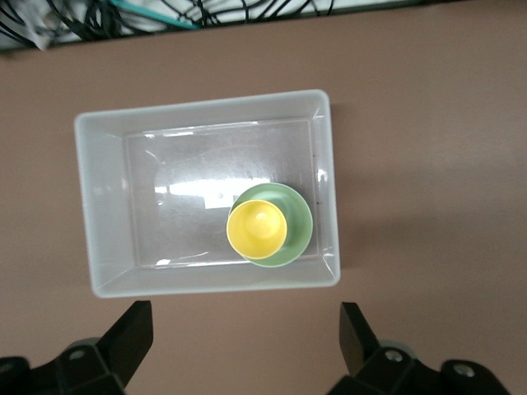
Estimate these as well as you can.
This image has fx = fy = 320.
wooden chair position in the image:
Not found
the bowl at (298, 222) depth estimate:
445 millimetres
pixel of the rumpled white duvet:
No rumpled white duvet in this image
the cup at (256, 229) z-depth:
423 millimetres
